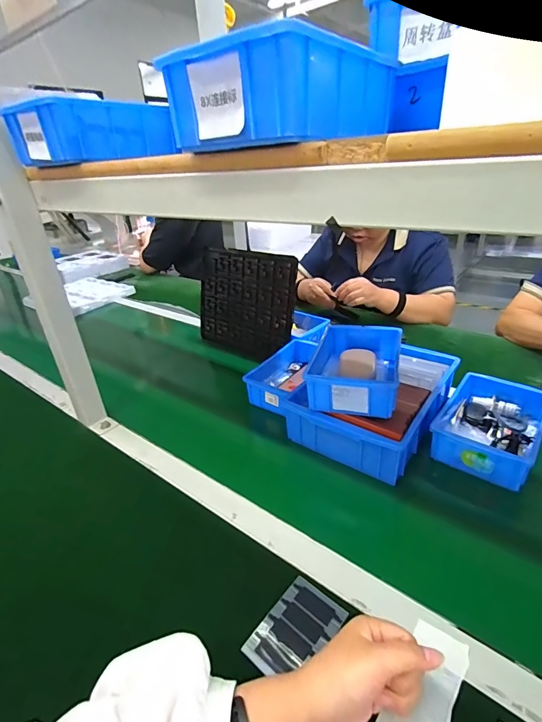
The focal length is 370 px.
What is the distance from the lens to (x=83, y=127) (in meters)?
0.434

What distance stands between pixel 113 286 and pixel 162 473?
1.111m

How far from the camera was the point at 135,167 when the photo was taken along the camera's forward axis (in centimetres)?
38.9

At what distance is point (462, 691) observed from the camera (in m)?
0.329

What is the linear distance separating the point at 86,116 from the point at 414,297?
84.2 cm

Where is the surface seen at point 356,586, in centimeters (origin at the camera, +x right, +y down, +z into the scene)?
(9.5, 25.2, 41.7)

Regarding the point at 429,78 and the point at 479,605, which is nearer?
the point at 429,78

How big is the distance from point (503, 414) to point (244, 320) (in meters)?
0.576

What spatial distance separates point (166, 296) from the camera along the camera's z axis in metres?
1.398

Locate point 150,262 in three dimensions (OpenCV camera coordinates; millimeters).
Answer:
(-540, -442, 1669)

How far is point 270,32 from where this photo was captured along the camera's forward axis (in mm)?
230

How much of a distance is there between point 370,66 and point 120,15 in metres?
1.041

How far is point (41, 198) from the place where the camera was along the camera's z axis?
1.752 ft

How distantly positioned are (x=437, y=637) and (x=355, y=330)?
45.4 centimetres

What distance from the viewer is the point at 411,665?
283mm

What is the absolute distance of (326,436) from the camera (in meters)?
0.592

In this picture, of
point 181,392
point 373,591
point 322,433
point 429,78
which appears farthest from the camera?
point 181,392

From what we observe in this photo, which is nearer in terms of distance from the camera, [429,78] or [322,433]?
[429,78]

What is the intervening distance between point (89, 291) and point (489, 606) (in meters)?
1.572

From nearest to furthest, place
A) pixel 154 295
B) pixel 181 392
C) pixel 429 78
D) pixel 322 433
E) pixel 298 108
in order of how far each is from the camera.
pixel 298 108 < pixel 429 78 < pixel 322 433 < pixel 181 392 < pixel 154 295

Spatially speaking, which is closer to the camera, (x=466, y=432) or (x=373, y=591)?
(x=373, y=591)

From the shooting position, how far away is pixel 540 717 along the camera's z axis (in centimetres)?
31.3

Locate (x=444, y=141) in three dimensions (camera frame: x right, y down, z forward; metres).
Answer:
(0.100, -0.127, 0.215)
